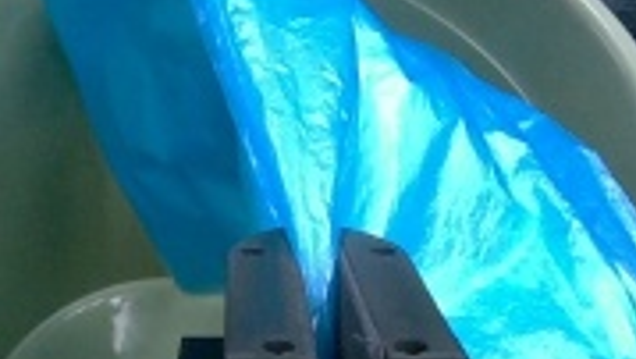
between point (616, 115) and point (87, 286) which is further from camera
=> That would be point (87, 286).
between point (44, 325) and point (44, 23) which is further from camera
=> That would be point (44, 325).
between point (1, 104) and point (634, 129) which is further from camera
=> That would be point (1, 104).
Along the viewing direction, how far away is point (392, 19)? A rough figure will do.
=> That's 255 millimeters.
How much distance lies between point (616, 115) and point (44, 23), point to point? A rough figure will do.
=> approx 175 millimeters
